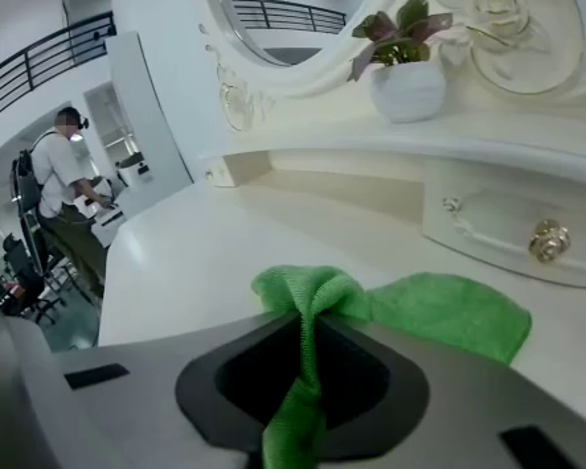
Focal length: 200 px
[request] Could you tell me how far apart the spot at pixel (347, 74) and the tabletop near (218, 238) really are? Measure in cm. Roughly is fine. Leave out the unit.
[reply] 28
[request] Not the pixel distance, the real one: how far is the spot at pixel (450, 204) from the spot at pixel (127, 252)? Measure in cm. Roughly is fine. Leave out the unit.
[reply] 48
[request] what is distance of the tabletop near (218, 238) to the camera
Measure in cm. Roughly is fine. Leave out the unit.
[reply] 27
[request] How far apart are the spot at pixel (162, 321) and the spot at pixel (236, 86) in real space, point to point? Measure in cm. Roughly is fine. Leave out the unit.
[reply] 48
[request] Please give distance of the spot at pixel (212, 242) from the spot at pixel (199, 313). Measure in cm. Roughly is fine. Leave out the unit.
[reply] 12
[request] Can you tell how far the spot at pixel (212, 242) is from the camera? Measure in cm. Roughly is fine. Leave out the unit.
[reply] 26
